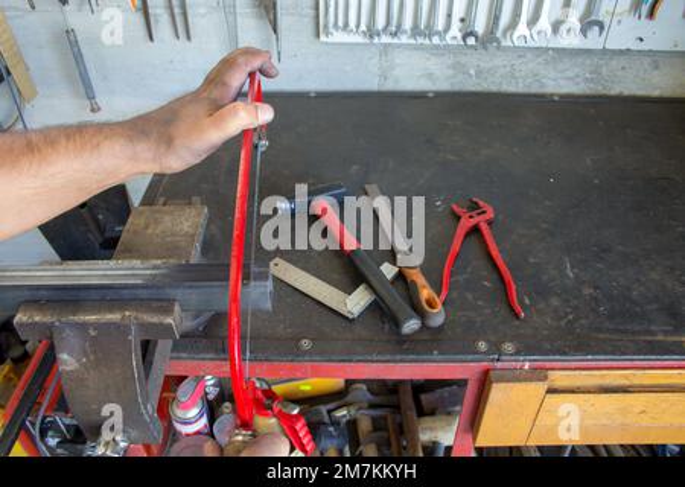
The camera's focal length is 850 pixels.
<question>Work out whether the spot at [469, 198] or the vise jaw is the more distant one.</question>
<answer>the spot at [469, 198]</answer>
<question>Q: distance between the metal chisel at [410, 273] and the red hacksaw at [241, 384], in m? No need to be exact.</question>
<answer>roughly 0.3 m</answer>
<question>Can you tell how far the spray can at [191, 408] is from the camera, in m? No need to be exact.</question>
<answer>roughly 1.4 m</answer>
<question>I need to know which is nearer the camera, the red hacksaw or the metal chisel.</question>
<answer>the red hacksaw</answer>
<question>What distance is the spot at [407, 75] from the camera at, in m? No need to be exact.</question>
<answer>roughly 1.7 m</answer>
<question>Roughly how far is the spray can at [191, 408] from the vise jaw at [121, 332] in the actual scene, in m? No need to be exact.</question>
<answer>roughly 0.4 m</answer>
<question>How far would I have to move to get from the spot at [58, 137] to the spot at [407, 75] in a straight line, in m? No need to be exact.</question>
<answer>roughly 0.8 m</answer>
